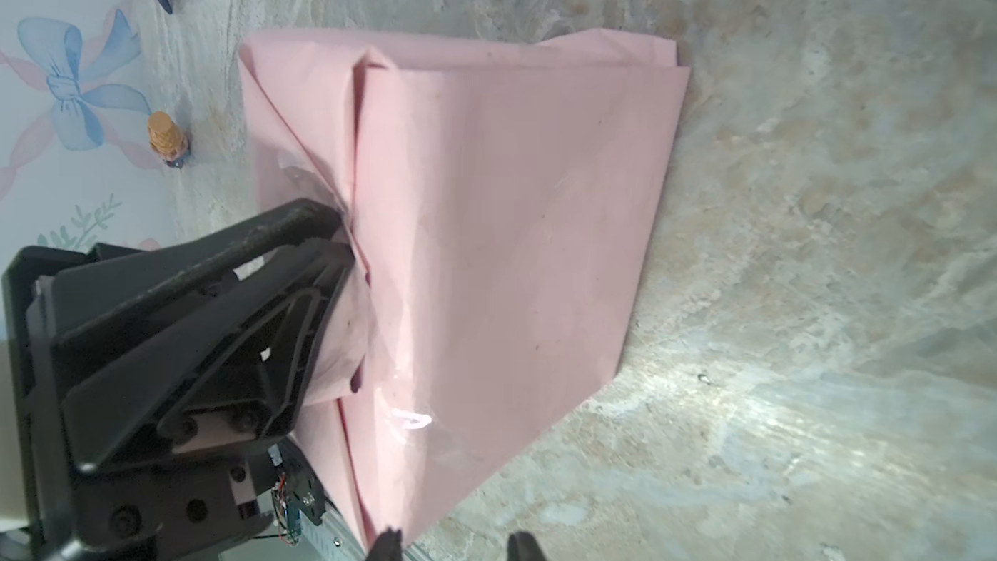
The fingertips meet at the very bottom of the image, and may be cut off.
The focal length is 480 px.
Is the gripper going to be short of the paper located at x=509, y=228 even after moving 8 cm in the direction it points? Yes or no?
No.
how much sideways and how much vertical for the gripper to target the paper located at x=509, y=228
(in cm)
1.2 cm right and 4.2 cm up.
